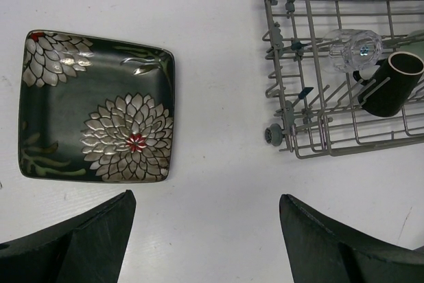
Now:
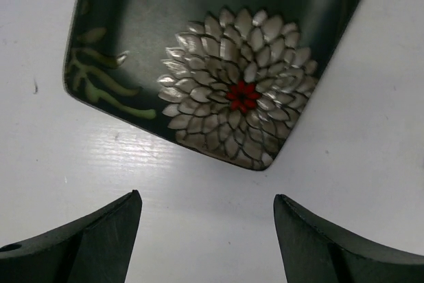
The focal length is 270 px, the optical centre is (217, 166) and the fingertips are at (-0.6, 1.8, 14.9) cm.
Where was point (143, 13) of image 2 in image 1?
[60, 118]
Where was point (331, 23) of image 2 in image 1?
[166, 88]
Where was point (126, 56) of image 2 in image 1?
[56, 144]
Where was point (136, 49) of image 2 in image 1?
[62, 138]
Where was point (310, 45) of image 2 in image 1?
[160, 102]
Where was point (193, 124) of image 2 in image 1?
[111, 169]
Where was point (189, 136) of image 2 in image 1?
[111, 176]
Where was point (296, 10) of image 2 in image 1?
[145, 88]
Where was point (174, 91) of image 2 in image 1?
[93, 153]
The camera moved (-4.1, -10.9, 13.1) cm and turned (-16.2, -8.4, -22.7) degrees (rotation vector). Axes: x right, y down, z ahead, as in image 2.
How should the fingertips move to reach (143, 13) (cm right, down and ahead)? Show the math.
Same point in image 1: (60, 118)
Lens distortion: small
Without the rotation = (60, 118) rotated by (16.2, 8.4, 22.7) degrees = (140, -14)
Shift in y = -14 - 13 = -27 px
Pixels from centre = -14 - 166 = -180 px
Depth = (focal length * move down - pixels from centre * move ahead) / shift = (270 * (-10.9) - (-180) * 13.1) / (-27) = (-2943 - (-2358)) / (-27) = -585 / (-27) = 21.7 cm
Right of the camera ~ -6.0 cm
Down from the camera ~ -12.5 cm
Offset = (right, down, depth) - fingertips = (-6.0, -12.5, 21.7) - (-0.6, 1.8, 14.9) = (-5.4, -14.3, 6.8) cm
Would the fingertips close on that exact spot? no
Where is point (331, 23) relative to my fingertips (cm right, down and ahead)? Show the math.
Same point in image 1: (166, 88)
Lens distortion: small
Without the rotation = (166, 88) rotated by (16.2, 8.4, 22.7) degrees = (256, -10)
Shift in x = 256 - 331 = -75 px
Pixels from centre = 256 - 217 = 39 px
Depth = (focal length * move right - pixels from centre * move ahead) / shift = (270 * (-4.1) - 39 * 13.1) / (-75) = (-1107 - 510.9) / (-75) = -1617.9 / (-75) = 21.6 cm
Right of the camera ~ 9.3 cm
Down from the camera ~ -11.6 cm
Offset = (right, down, depth) - fingertips = (9.3, -11.6, 21.6) - (-0.6, 1.8, 14.9) = (9.9, -13.4, 6.7) cm
Would the fingertips close on that exact spot? no
